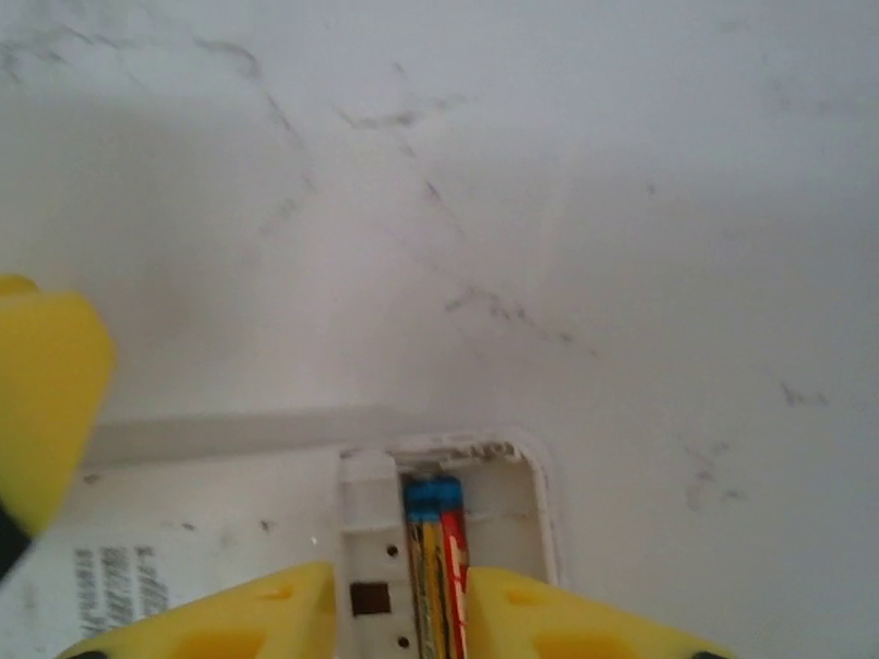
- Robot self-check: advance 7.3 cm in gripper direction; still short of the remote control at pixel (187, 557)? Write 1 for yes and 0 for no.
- 0
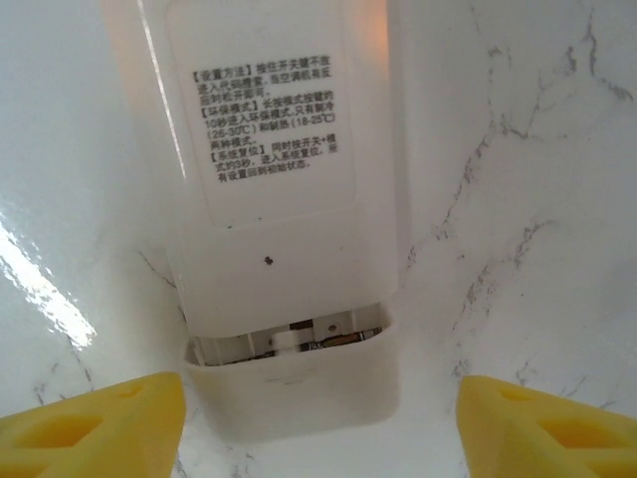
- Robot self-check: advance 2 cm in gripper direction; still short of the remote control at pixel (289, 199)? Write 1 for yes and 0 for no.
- 0
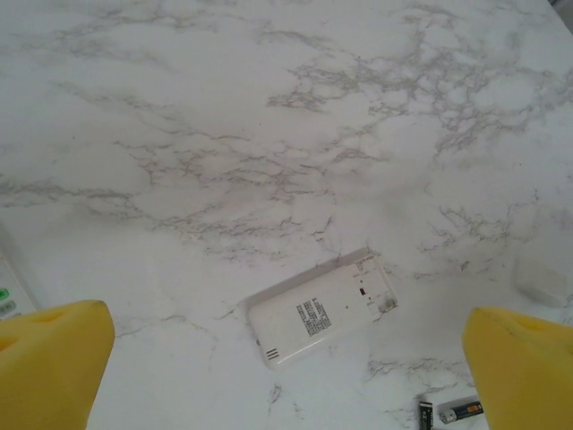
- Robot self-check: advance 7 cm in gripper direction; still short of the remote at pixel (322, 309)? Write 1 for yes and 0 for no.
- 1
